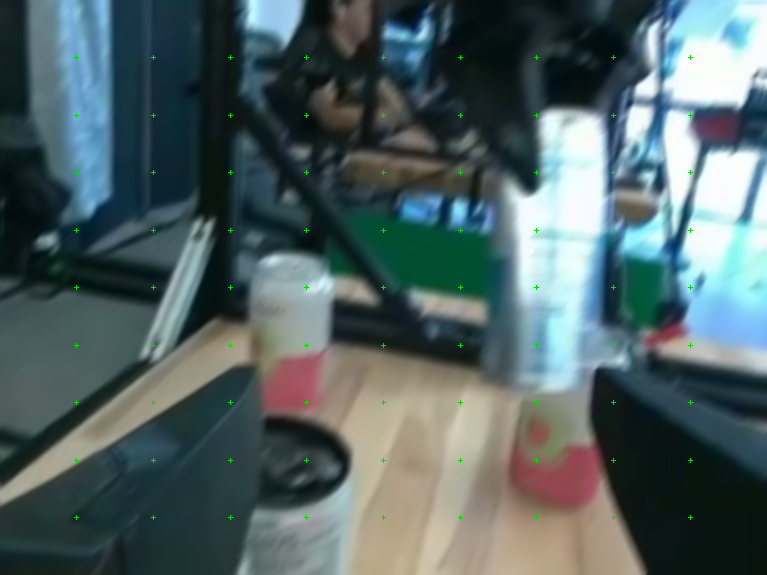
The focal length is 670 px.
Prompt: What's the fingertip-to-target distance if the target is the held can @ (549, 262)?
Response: 20.8 centimeters

